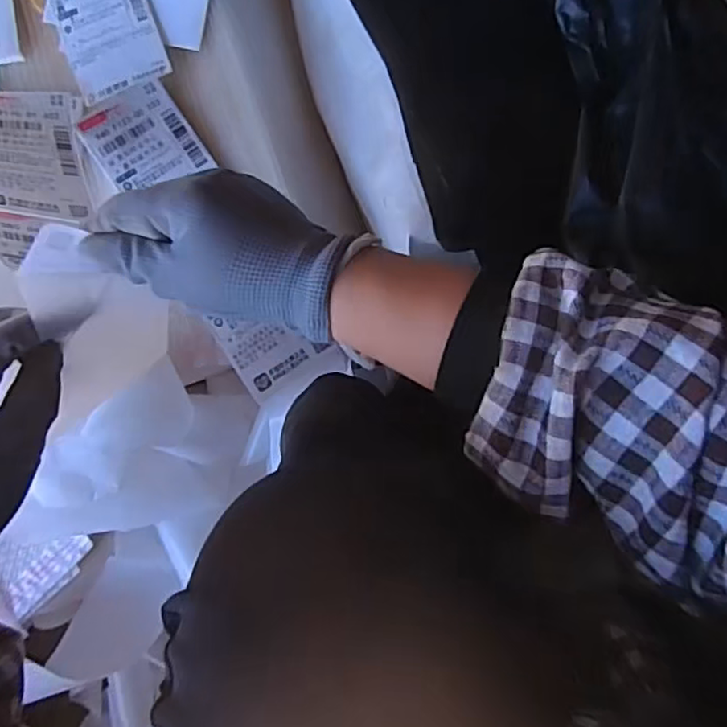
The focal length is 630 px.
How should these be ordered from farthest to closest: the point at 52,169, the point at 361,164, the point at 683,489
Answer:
the point at 361,164
the point at 52,169
the point at 683,489

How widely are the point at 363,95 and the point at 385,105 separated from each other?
0.98 inches

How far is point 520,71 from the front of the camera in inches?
17.80

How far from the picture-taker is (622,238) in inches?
15.91

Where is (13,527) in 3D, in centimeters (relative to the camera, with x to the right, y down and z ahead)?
(-29.3, 13.1, 53.9)

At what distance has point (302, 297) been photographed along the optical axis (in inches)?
11.42

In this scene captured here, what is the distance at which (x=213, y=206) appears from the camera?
281mm

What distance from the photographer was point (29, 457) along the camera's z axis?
12.79 inches

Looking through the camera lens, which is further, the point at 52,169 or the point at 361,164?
the point at 361,164

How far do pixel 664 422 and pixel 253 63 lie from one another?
0.40m

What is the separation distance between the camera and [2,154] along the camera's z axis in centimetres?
40.7

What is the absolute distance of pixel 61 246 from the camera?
30.3 cm

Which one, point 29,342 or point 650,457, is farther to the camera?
point 29,342

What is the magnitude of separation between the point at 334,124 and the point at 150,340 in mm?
230

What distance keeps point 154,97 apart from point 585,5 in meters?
0.33

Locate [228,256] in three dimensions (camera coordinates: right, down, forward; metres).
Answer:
(-0.063, -0.051, 0.286)

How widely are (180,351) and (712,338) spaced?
373 mm

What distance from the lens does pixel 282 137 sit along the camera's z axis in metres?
0.48

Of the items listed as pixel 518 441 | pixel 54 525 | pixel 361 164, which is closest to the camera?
pixel 518 441

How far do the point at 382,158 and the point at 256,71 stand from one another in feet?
0.41

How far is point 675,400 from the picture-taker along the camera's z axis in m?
0.24

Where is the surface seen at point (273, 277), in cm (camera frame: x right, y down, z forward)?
(-4.3, -4.2, 29.1)

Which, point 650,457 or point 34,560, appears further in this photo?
point 34,560
